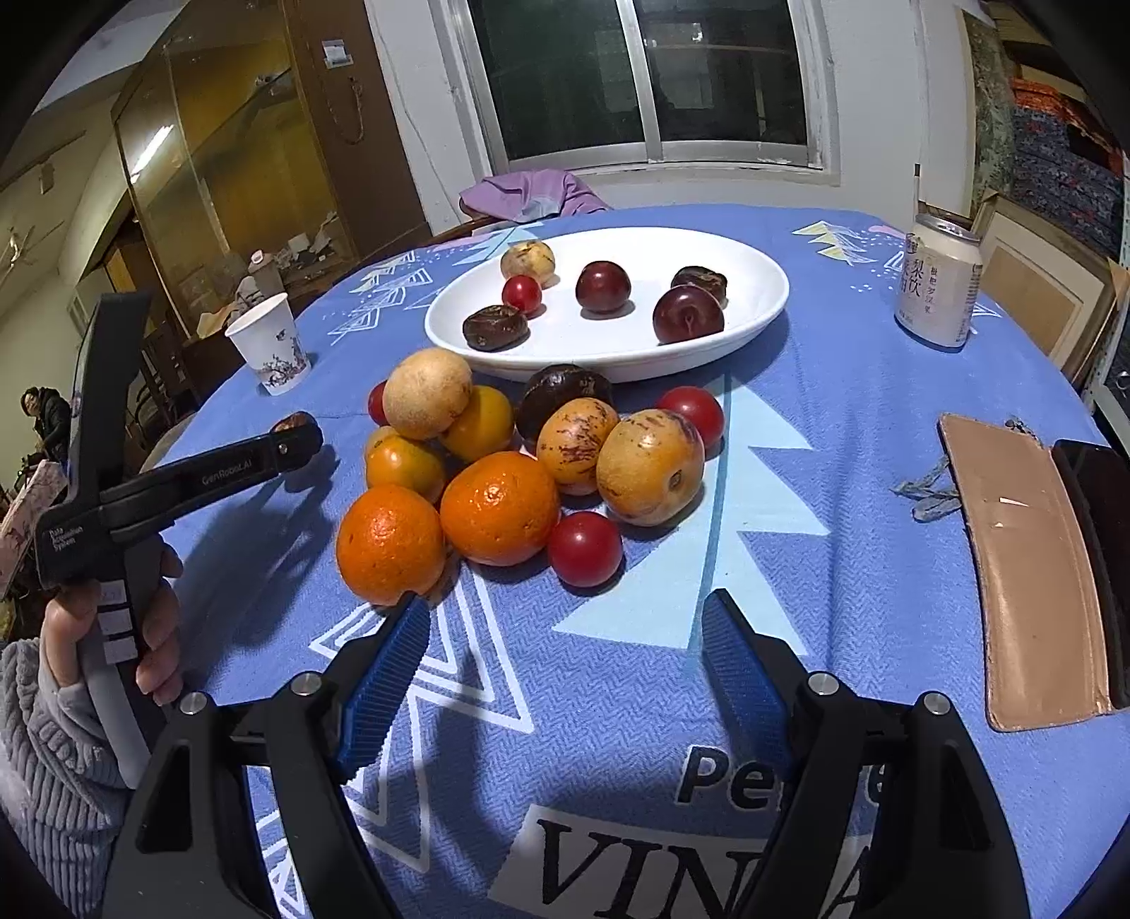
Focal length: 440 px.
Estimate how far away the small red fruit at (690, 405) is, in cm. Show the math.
True size ≈ 3.0 cm
Edge pixels: (672, 389), (722, 434)
Apparent size = √((722 - 672)² + (434 - 389)²) = 67 px
Distance = focal length × true size / apparent size = 440 × 3.0 / 67 = 19.7 cm
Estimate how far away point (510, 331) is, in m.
0.269
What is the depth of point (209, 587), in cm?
19.2
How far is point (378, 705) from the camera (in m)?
0.077
